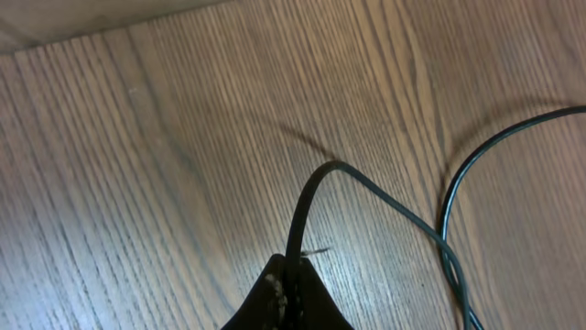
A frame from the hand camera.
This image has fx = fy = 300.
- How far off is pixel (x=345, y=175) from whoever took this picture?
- 18.9 cm
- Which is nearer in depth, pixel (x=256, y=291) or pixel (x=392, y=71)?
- pixel (x=256, y=291)
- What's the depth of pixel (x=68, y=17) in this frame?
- 15.4 cm
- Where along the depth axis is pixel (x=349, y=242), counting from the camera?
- 18.9 cm
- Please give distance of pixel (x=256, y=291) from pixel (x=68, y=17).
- 17.5 cm
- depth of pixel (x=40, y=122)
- 16.1 cm
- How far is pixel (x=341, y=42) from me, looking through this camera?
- 19.0 cm
